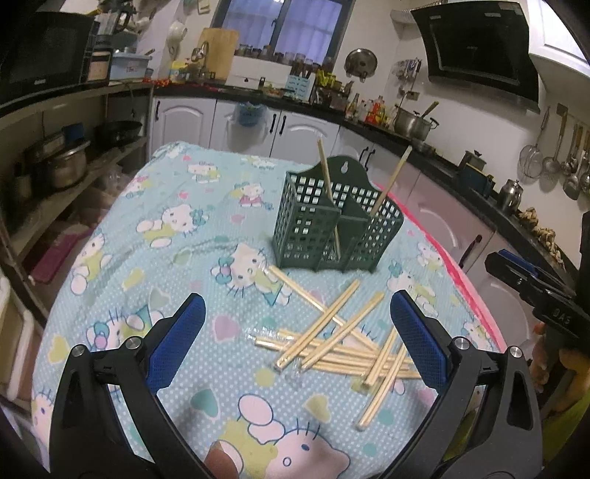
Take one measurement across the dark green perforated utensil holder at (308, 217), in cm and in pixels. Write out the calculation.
Actual size ≈ 17.3 cm
Edges: (337, 269), (339, 156)
Size in the image = sqrt((339 - 337)^2 + (269 - 156)^2) = 113 px
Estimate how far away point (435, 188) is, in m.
0.679
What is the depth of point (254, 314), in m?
0.247
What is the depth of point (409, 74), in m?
1.357
